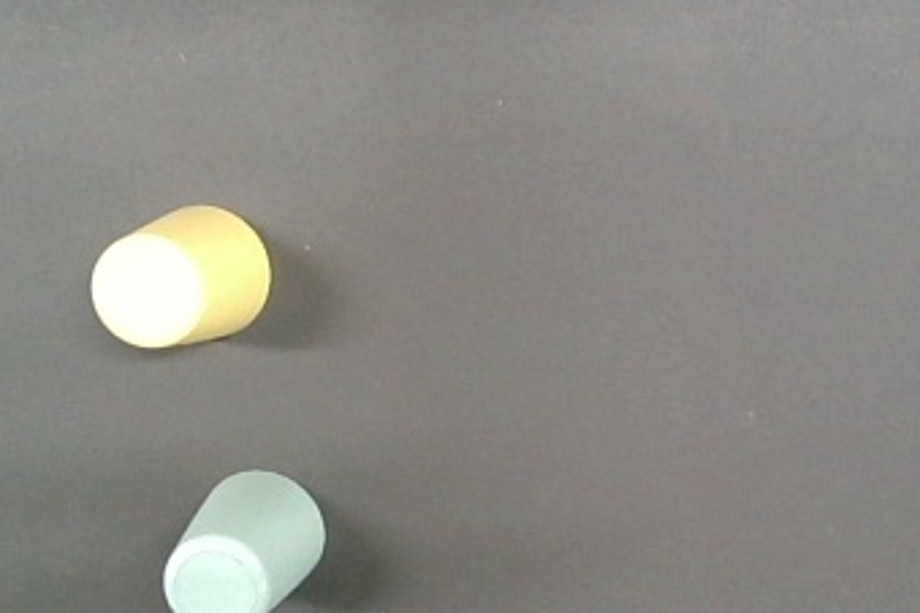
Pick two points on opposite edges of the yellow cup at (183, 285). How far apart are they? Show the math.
Actual span ≈ 6.6 cm
Edge pixels: (160, 218), (201, 339)
Span in pixels = √((201 − 160)² + (339 − 218)²) = 128 px
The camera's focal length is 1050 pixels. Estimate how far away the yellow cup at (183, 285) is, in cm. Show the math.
Distance = focal length × actual span / span in pixels = 1050 × 6.6 / 128 = 54.1 cm
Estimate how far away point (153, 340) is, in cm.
52.4
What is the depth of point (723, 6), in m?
0.568
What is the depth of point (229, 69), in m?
0.580
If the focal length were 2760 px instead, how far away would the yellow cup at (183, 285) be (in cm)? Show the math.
Distance = focal length × actual span / span in pixels = 2760 × 6.6 / 128 = 142.3 cm
